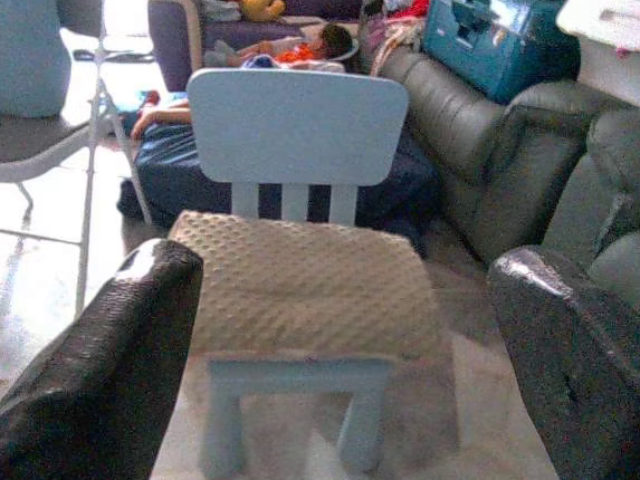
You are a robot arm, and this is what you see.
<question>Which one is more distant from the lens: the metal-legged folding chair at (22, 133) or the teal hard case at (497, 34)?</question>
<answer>teal hard case</answer>
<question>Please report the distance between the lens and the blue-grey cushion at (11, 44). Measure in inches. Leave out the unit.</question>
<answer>36.4</answer>
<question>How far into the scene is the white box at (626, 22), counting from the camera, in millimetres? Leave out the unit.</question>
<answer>874</answer>
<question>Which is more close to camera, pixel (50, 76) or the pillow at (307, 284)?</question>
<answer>pillow at (307, 284)</answer>
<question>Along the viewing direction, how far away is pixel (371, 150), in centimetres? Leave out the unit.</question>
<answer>79.7</answer>
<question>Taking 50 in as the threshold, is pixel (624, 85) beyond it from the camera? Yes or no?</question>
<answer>No</answer>
